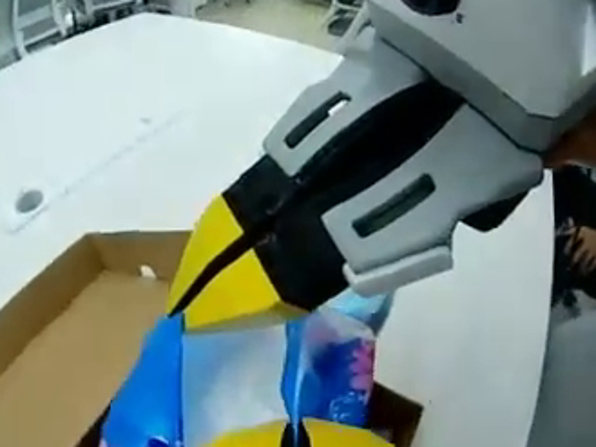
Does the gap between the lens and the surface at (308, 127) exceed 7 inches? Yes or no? no
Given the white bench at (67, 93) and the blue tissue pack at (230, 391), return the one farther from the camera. The white bench is further.
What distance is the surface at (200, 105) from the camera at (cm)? 57.6 centimetres, roughly.
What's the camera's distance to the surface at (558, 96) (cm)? Somewhere near 6.5 centimetres.
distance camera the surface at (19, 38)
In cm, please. The surface at (19, 38) sits about 147.1 centimetres away.
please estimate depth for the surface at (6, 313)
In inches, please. Approximately 9.5 inches.
